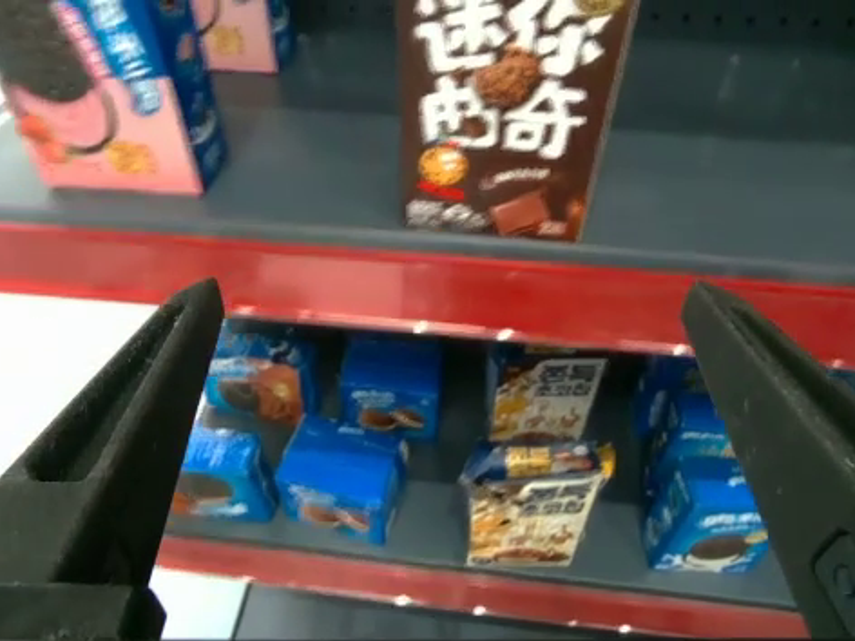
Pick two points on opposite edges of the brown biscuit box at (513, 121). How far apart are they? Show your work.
True size ≈ 8.6 cm
Edge pixels: (404, 121), (609, 121)
Size in the image = 609 − 404 = 205 px
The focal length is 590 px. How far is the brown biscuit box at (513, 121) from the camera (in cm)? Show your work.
Distance = focal length × true size ÷ size in the image = 590 × 8.6 ÷ 205 = 24.8 cm
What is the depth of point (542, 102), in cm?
24.3
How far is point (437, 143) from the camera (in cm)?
26.3
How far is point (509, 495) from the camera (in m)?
0.481
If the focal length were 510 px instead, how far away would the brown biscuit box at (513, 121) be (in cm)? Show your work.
Distance = focal length × true size ÷ size in the image = 510 × 8.6 ÷ 205 = 21.4 cm
